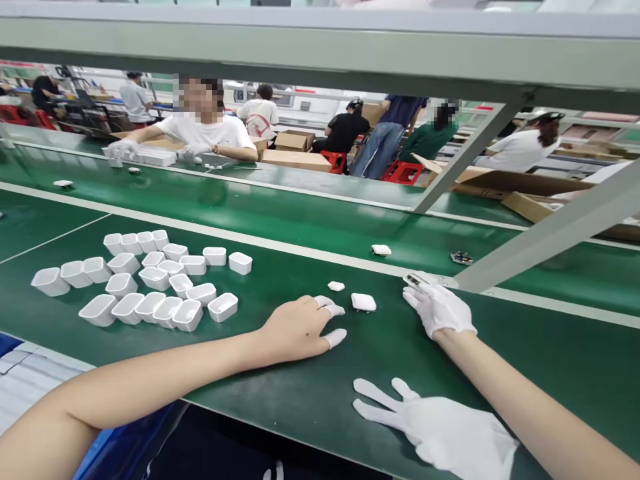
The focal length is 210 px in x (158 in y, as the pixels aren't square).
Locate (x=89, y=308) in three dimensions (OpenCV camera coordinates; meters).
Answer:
(-0.313, 0.126, 0.220)

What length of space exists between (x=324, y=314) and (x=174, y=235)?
1.352 feet

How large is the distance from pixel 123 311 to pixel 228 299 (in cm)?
14.2

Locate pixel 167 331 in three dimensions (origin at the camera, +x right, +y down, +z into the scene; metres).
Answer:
(-0.228, 0.183, 0.270)

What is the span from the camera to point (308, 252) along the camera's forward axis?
462 mm

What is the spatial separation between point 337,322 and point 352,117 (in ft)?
9.797

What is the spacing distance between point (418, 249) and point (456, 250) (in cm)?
10.2

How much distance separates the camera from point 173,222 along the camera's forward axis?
437 mm

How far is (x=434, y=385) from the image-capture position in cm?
32.8

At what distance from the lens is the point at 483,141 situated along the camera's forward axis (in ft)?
2.340

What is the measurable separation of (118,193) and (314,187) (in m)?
0.721

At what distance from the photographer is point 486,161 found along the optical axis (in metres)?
3.101

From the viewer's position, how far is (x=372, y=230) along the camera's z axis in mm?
716

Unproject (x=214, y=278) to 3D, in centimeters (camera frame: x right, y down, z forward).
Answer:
(-20.7, 10.1, 37.6)

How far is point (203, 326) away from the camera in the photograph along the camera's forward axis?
0.969 feet

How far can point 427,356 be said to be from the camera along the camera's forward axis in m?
0.366

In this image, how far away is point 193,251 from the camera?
427mm

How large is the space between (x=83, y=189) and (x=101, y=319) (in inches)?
26.44
